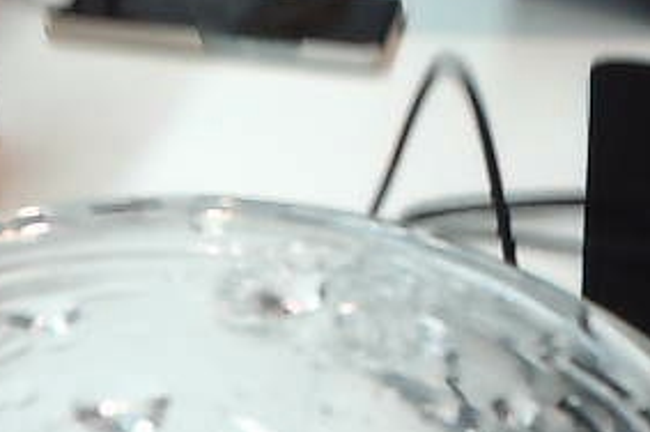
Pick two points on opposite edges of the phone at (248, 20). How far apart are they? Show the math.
Physical span ≈ 15.9 cm
Opposite edges: (68, 6), (400, 32)
Apparent span = sqrt((400 - 68)^2 + (32 - 6)^2) = 333 px
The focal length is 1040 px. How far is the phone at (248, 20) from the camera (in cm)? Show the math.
Depth = focal length * physical span / apparent span = 1040 * 15.9 / 333 = 49.7 cm
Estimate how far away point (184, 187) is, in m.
0.382
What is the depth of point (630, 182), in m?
0.381
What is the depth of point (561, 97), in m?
0.448
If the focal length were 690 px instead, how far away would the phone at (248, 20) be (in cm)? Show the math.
Depth = focal length * physical span / apparent span = 690 * 15.9 / 333 = 32.9 cm
